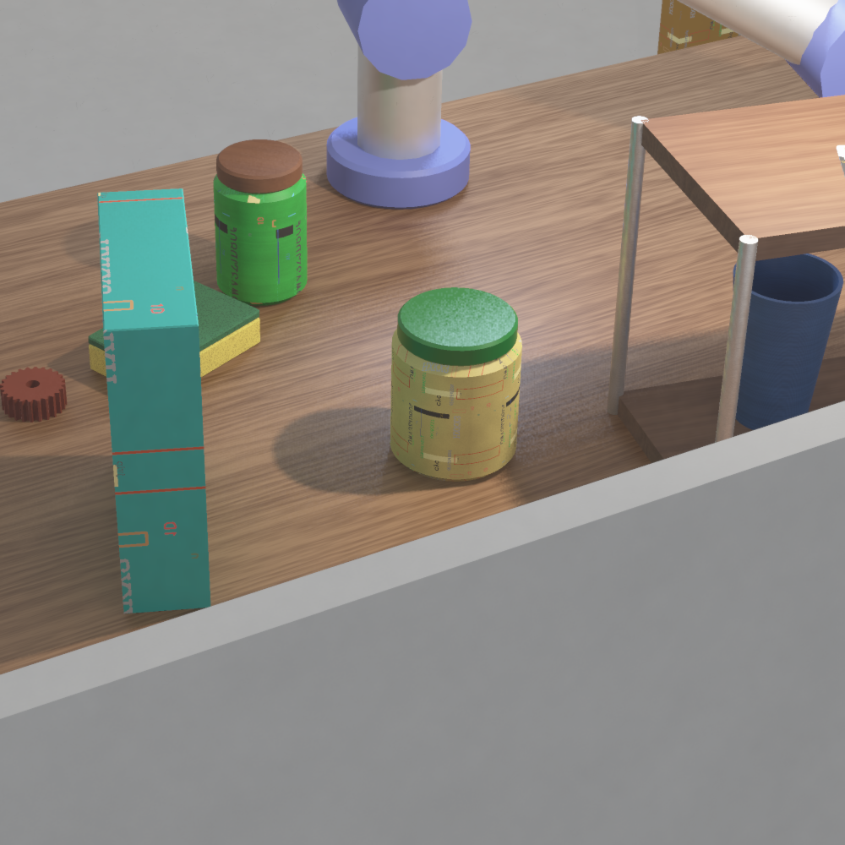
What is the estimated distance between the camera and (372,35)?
1.649 meters

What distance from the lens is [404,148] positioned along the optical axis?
172.8 centimetres

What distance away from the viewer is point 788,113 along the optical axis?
4.520 feet

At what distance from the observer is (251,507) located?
1385 mm

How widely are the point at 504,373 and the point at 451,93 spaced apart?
8.741 ft

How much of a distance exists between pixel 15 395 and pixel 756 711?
743 mm

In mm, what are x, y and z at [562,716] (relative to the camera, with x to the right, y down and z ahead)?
(53, 112, 800)

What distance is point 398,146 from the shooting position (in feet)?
5.664

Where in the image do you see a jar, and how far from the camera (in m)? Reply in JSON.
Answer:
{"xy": [455, 384], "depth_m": 1.364}

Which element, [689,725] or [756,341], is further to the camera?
[756,341]

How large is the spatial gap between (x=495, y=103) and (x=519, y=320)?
0.382 metres

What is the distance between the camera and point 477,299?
55.31 inches

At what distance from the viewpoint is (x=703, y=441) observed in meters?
1.434

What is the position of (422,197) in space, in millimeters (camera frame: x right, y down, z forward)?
(0, -185, 1728)

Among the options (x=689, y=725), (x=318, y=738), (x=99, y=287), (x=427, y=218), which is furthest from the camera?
(x=427, y=218)

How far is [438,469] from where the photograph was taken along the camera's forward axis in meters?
1.404

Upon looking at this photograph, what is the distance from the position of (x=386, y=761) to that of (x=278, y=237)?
0.851 meters

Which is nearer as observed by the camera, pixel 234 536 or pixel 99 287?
pixel 234 536
